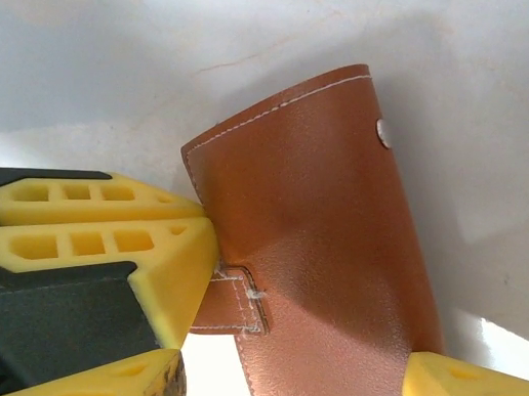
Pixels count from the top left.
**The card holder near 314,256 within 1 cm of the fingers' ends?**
No.

